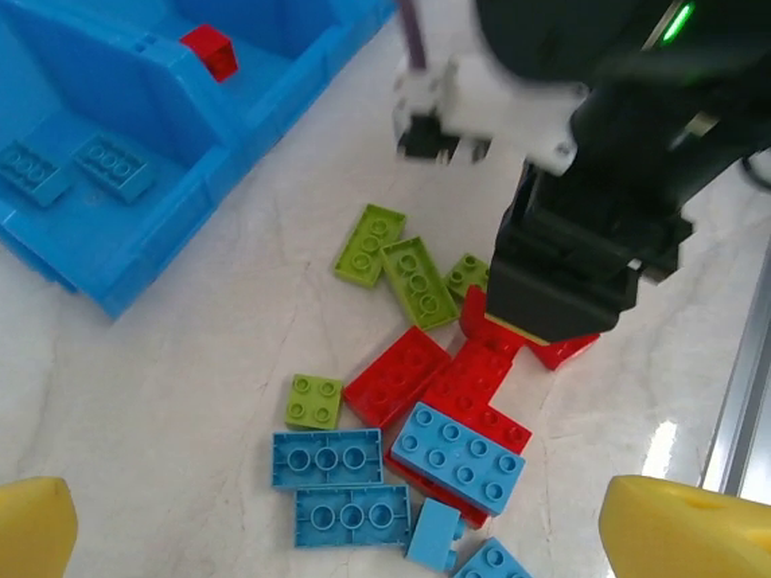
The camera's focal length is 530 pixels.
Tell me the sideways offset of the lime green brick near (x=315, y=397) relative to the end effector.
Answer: 0.011 metres left
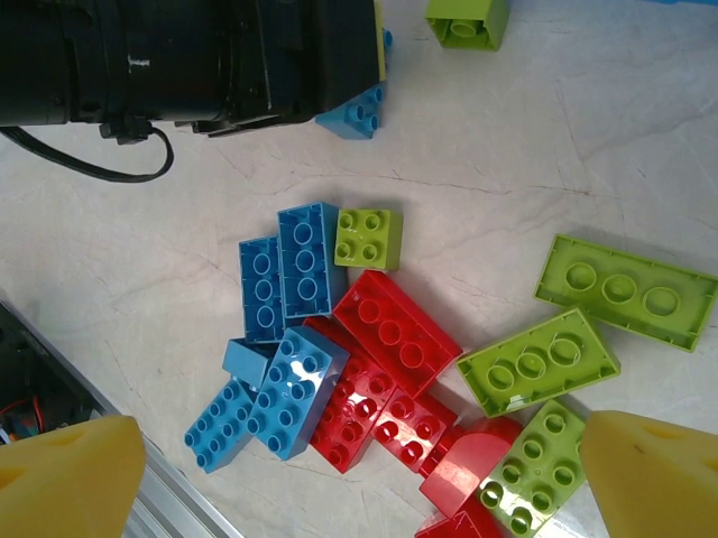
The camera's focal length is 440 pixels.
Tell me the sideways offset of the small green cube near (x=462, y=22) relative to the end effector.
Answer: 0.051 metres right
